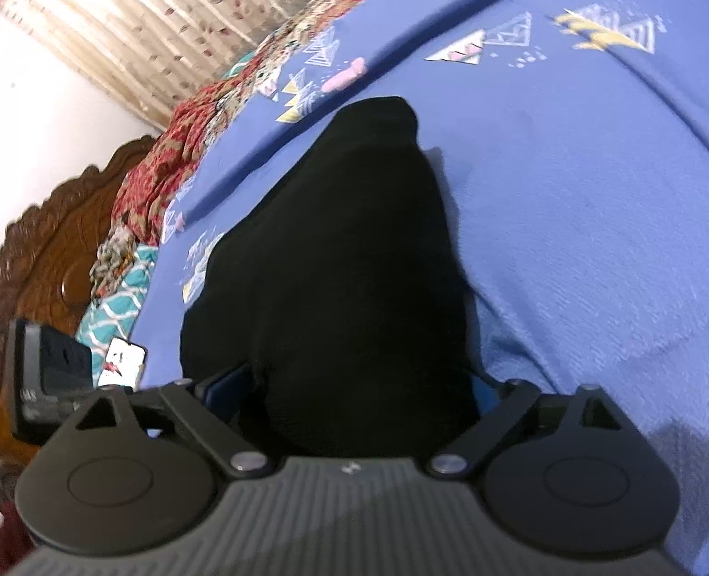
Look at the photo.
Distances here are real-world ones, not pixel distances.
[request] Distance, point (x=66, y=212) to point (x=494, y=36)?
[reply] 58.2 inches.
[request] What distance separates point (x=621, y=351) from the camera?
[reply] 3.5 inches.
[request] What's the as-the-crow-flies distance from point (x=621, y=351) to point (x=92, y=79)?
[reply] 82.9 inches.
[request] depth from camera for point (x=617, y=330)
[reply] 3.7 inches.
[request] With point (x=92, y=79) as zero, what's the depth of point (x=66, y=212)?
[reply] -5.9 inches.
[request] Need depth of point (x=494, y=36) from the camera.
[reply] 10.5 inches.
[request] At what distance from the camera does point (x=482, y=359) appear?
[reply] 5.0 inches.
